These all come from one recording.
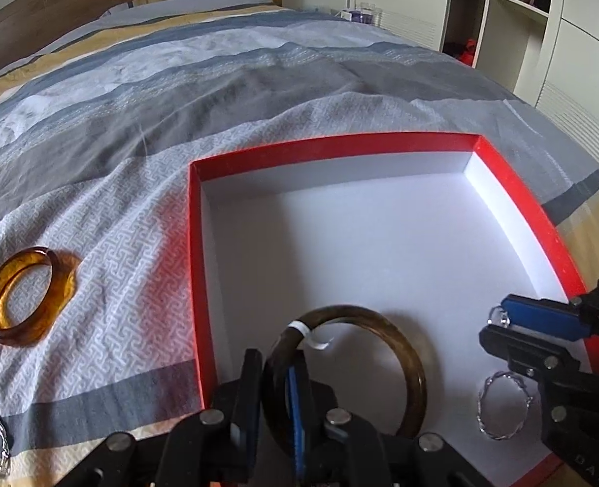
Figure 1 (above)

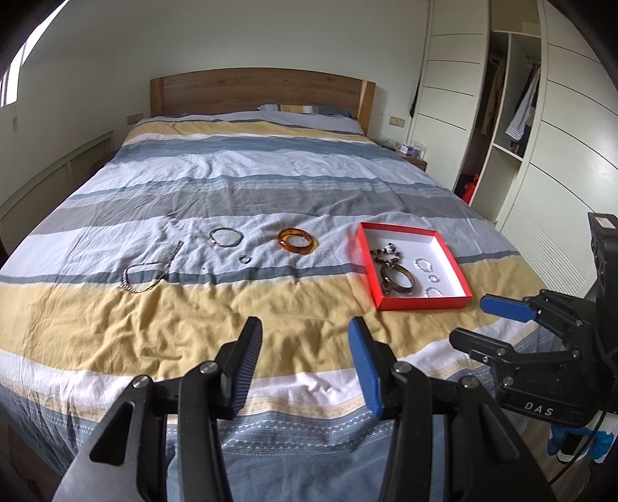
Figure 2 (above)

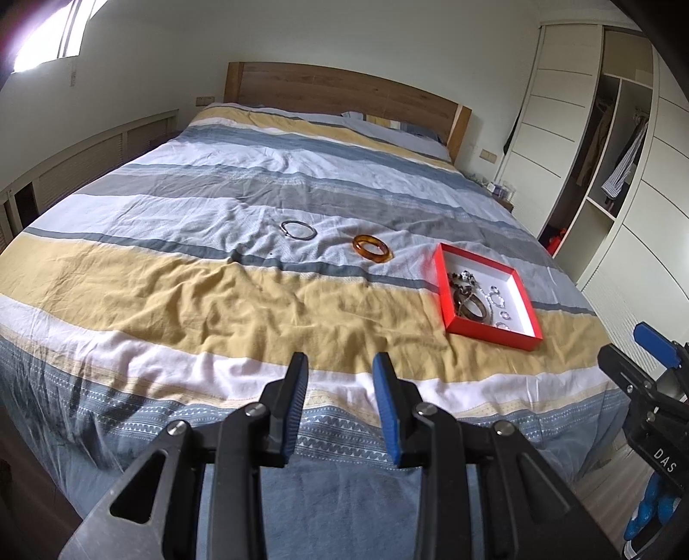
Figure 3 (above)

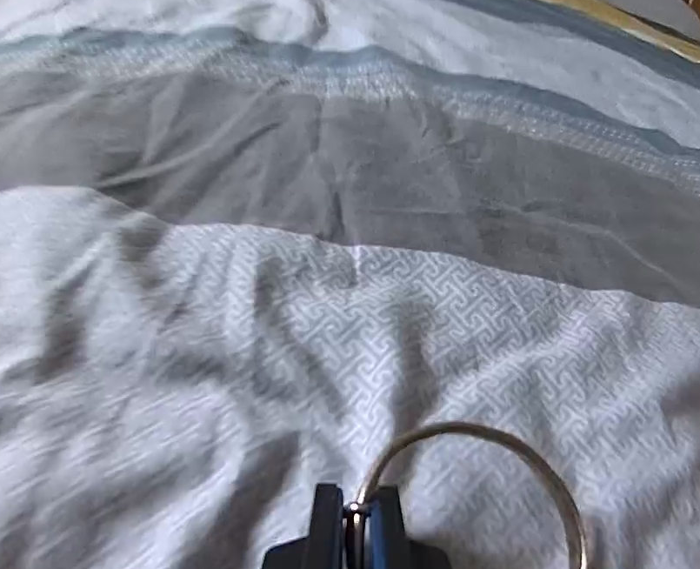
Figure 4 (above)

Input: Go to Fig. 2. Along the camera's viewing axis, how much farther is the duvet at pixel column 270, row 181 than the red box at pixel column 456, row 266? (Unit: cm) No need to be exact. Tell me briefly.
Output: Roughly 27 centimeters farther from the camera.
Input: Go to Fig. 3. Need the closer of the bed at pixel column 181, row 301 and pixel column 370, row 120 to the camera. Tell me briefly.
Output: the bed at pixel column 181, row 301
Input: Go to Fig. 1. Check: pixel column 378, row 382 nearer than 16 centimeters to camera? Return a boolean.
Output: true
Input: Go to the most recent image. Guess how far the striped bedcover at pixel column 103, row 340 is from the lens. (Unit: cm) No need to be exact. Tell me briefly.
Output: Its depth is about 15 centimeters.
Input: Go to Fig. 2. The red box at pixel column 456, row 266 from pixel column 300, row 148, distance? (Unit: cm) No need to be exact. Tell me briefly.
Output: ~90 centimeters
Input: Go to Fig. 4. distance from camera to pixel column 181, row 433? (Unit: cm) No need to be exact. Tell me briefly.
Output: Close to 14 centimeters.
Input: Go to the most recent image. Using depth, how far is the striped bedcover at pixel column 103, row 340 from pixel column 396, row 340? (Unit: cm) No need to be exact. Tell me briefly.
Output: Roughly 10 centimeters in a straight line.
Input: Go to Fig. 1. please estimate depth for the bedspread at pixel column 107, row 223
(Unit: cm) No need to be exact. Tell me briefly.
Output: 18 centimeters, roughly.
